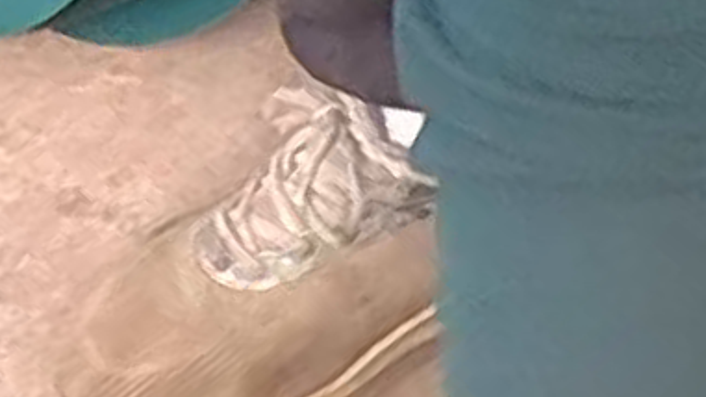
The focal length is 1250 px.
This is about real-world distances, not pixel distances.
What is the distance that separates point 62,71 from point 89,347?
0.21 meters

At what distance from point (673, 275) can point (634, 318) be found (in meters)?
0.01

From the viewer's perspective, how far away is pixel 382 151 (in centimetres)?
50.3

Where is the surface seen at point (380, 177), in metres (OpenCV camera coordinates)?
(0.011, -0.008, 0.508)

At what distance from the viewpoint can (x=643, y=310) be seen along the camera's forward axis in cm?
32.8

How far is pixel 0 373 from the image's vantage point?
1.908ft

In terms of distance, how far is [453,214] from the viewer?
1.139ft

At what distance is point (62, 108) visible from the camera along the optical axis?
0.67 meters

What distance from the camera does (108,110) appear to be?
66.6 centimetres

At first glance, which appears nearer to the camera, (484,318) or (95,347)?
(484,318)

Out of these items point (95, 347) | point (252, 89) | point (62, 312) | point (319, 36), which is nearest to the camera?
point (319, 36)

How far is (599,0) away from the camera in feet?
0.94

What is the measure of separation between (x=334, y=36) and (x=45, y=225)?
0.749 ft

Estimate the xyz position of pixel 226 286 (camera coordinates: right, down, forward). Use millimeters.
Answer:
(-53, 37, 522)

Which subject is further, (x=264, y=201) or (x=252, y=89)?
(x=252, y=89)

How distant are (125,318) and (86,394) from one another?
1.42 inches

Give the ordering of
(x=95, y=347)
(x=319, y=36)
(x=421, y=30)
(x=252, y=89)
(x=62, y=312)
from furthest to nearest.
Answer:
(x=252, y=89) → (x=62, y=312) → (x=95, y=347) → (x=319, y=36) → (x=421, y=30)

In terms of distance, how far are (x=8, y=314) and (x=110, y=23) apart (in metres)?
0.18

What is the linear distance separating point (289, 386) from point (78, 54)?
0.26 meters

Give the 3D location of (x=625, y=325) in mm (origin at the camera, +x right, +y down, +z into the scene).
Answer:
(69, 32, 327)

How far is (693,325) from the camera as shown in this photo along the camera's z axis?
33.4cm

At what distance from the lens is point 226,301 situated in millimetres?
518
